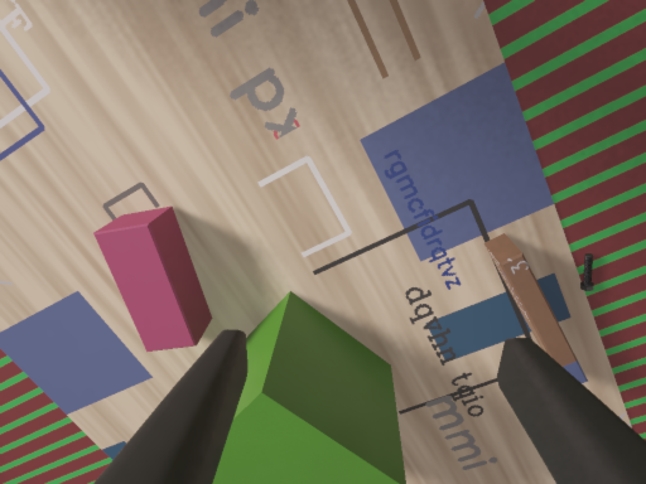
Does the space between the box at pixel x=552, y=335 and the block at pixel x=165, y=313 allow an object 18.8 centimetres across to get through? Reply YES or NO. NO
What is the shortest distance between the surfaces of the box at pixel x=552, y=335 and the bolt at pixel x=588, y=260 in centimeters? 1.6
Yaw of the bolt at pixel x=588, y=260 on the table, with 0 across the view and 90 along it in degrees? 79
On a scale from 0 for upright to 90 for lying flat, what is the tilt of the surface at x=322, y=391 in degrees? 0
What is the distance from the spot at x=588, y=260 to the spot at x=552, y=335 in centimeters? 3.5
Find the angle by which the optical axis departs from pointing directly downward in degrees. 24
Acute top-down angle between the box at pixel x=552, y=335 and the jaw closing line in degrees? 56
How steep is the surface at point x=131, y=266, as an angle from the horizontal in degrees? 0
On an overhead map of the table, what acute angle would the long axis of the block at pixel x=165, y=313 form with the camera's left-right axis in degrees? 79
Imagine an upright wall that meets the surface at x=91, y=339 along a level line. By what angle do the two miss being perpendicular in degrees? 0
